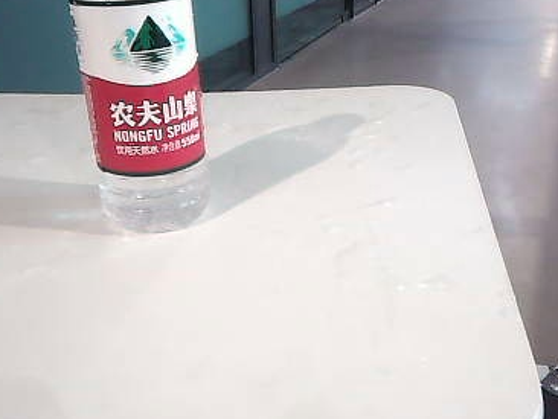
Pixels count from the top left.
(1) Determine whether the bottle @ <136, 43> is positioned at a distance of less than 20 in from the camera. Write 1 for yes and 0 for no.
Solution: 1
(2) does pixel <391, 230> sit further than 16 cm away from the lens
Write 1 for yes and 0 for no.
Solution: 1
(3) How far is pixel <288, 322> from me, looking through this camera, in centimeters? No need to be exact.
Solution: Roughly 31 cm.
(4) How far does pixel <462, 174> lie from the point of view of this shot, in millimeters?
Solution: Approximately 456 mm.
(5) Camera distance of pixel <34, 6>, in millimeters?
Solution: I'd estimate 2273 mm.
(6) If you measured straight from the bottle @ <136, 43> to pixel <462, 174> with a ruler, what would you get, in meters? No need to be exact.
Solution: Approximately 0.23 m.
